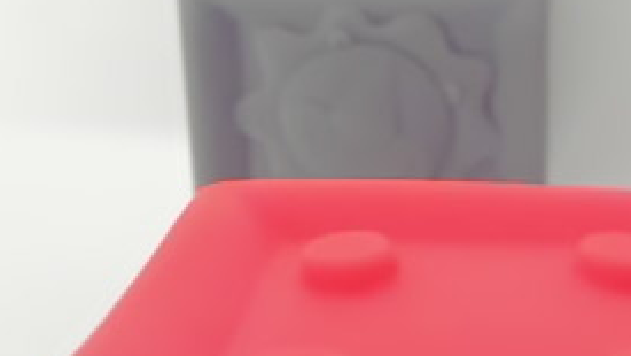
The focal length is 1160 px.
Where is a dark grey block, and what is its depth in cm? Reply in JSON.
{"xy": [345, 56], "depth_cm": 17.5}
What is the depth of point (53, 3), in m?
0.22
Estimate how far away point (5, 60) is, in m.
0.23
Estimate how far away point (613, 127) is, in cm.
22.9
